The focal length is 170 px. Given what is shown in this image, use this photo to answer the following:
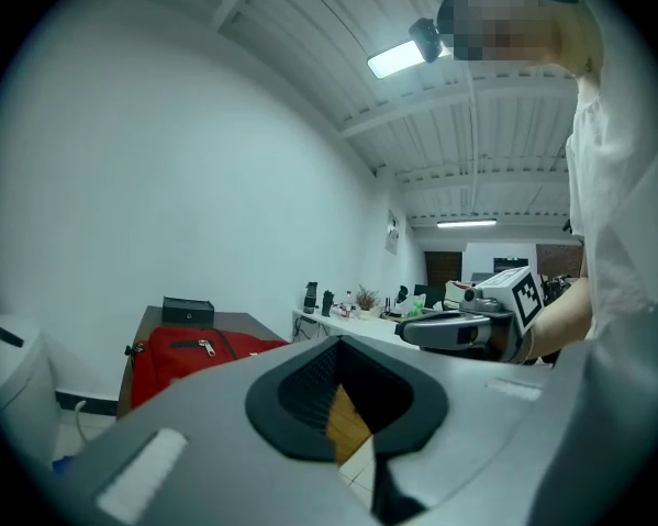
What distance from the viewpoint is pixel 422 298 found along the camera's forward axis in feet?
6.458

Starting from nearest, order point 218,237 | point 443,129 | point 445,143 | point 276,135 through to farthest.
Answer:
point 218,237 < point 276,135 < point 443,129 < point 445,143

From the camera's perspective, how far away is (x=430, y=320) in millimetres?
180

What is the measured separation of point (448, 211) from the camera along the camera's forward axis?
320.4 centimetres

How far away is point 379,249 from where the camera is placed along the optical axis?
2076 mm

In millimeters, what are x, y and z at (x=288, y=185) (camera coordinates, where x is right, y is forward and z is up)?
(-326, 1227, 622)

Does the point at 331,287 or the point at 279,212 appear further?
the point at 331,287

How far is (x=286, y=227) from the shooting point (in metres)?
1.244

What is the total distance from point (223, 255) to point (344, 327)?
0.868 metres

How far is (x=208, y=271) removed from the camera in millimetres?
845

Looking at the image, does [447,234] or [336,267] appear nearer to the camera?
[336,267]

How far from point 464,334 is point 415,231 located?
467.0 centimetres

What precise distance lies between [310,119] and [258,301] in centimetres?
174.5

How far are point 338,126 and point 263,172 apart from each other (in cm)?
130.2

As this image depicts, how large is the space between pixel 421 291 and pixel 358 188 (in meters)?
2.521

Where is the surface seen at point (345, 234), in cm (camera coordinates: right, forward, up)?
(18.4, 182.4, 32.0)

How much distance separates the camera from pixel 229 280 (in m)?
0.940

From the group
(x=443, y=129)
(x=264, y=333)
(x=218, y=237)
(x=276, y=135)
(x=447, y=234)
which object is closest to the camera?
(x=264, y=333)

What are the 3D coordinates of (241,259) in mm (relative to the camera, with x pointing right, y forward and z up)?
(-565, 996, 20)

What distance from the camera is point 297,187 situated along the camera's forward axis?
129.4cm

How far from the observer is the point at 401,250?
8.847 feet

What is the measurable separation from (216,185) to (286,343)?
96.5cm

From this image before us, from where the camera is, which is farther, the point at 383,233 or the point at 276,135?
the point at 383,233
